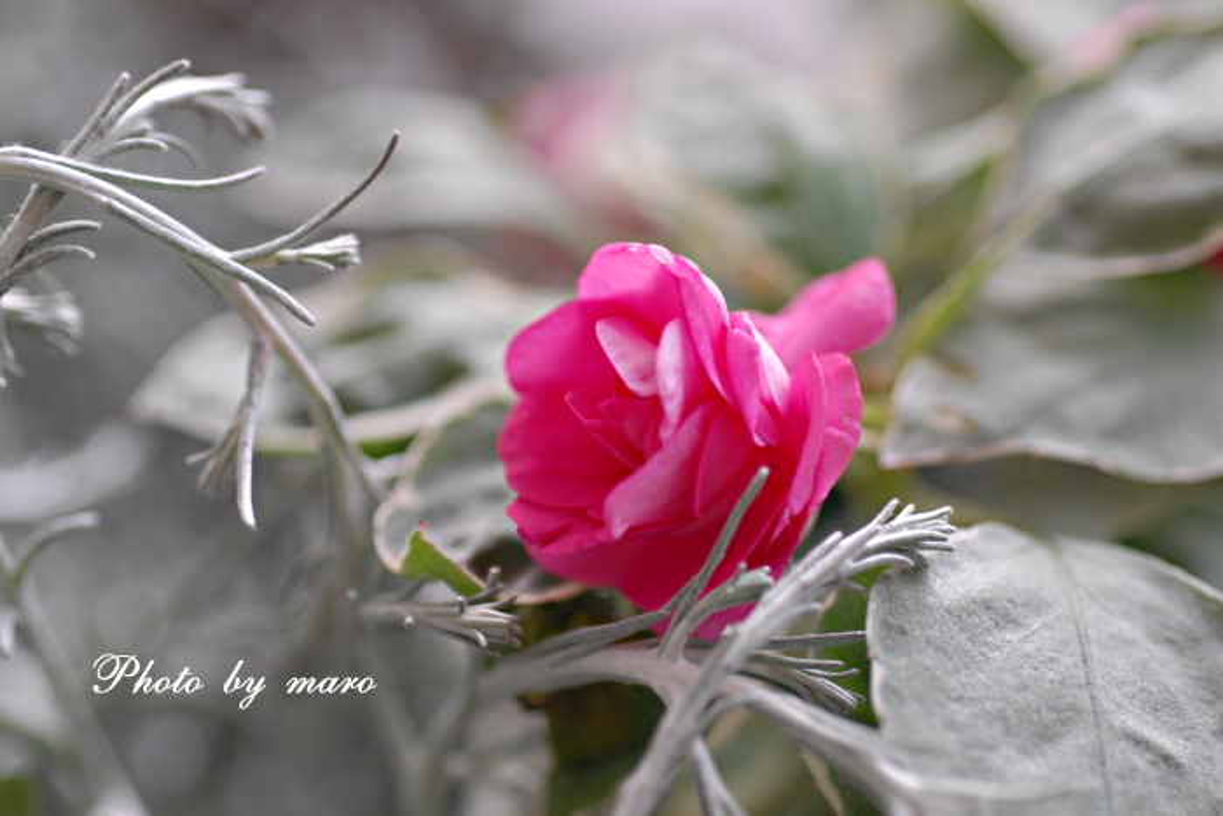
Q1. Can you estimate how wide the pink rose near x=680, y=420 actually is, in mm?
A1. 37 millimeters

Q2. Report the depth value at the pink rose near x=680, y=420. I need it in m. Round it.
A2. 0.09 meters

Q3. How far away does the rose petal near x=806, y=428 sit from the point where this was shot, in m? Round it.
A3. 0.09 meters

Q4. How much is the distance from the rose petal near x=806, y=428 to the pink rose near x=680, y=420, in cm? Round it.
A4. 1 centimeter

